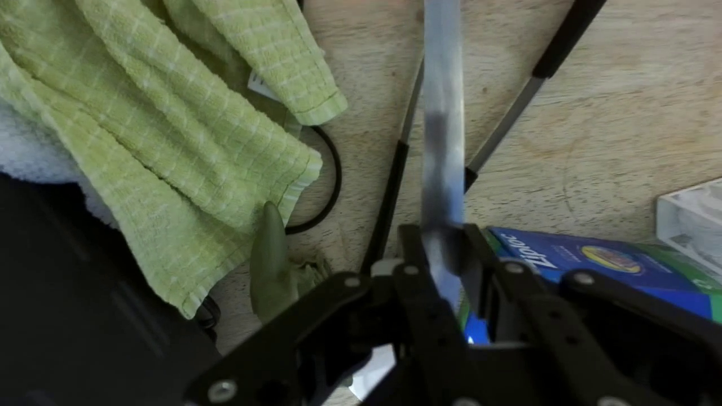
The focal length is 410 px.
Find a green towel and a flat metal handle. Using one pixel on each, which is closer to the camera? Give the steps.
Green towel: at (186, 141), depth ≈ 23.5 cm
Flat metal handle: at (444, 112), depth ≈ 15.8 cm
Depths: 15.8 < 23.5
Answer: flat metal handle
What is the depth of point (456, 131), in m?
0.16
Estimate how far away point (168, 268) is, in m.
0.26
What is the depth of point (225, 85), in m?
0.23
